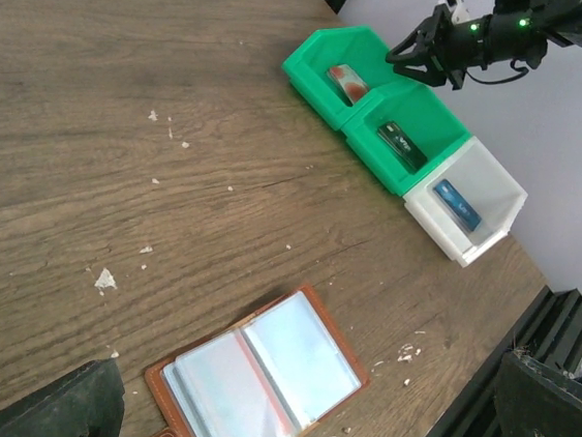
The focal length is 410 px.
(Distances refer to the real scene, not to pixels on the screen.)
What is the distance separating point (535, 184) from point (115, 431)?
75.5cm

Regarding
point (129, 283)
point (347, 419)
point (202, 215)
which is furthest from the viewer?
point (202, 215)

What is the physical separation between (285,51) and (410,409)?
530 millimetres

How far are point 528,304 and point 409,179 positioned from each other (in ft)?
0.90

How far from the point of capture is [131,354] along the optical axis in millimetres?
292

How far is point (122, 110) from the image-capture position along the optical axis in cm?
41.7

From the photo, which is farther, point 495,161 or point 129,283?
point 495,161

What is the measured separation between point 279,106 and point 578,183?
49.8cm

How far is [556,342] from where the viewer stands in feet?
1.82

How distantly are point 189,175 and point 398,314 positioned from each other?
0.27m

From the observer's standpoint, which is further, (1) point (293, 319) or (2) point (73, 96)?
(2) point (73, 96)

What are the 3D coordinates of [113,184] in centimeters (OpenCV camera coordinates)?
(-15.7, -2.9, 36.4)

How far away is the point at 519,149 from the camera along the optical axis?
68.7cm

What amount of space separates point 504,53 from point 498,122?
0.787 feet

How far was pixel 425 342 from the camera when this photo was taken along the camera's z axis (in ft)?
1.43

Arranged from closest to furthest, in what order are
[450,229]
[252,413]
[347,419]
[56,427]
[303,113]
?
[56,427] < [252,413] < [347,419] < [450,229] < [303,113]

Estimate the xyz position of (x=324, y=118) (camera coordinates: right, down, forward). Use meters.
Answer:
(0.046, -0.138, 0.569)

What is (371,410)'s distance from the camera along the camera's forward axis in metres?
0.36

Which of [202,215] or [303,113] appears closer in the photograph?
[202,215]

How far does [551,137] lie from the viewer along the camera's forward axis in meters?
0.65

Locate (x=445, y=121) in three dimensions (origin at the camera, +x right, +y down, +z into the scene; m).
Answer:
(0.236, -0.148, 0.617)

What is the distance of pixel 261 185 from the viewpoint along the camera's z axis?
1.473ft

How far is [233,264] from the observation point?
37.6cm
